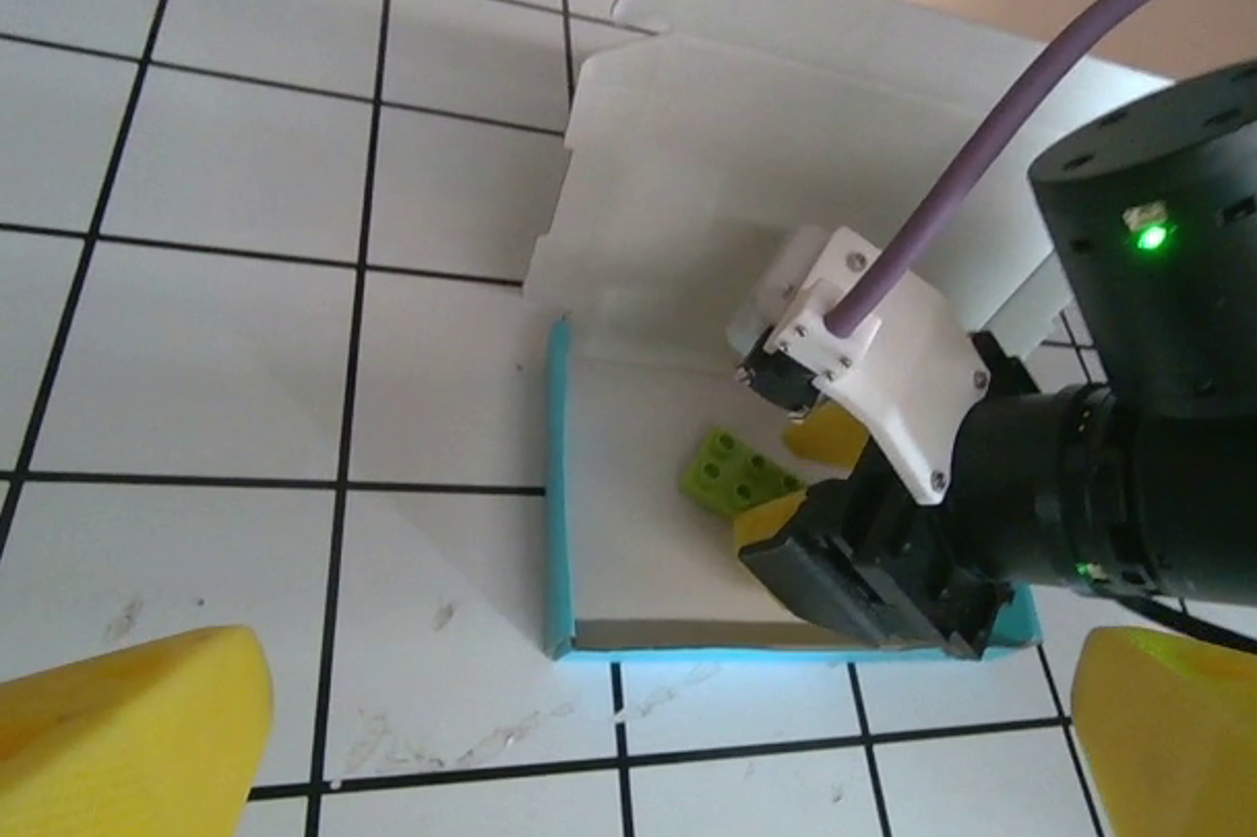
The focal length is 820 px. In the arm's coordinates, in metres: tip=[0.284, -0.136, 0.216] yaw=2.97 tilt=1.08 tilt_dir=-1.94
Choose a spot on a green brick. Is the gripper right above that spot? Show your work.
Green brick: at (739, 472)
Spot straight below the gripper: (430, 816)
Gap right in the image ≈ 0.104 m
Gap up in the image ≈ 0.131 m
Image right, in the arm's axes = (cos(yaw), sin(yaw)) = (cos(2.97), sin(2.97)) = (-0.985, 0.171)
Image up, in the arm's axes = (-sin(yaw), cos(yaw)) = (-0.171, -0.985)
Move = gap right × image right + gap up × image up = 0.104 × (-0.985, 0.171) + 0.131 × (-0.171, -0.985) = (-0.125, -0.111) m
Target = tip + move = (0.284, -0.136) + (-0.125, -0.111) = (0.159, -0.247) m
Length of the move = √((-0.125)² + (-0.111)²) = 0.167 m
Lined up (within 0.02 m)? 0.167 ≥ 0.02, so no
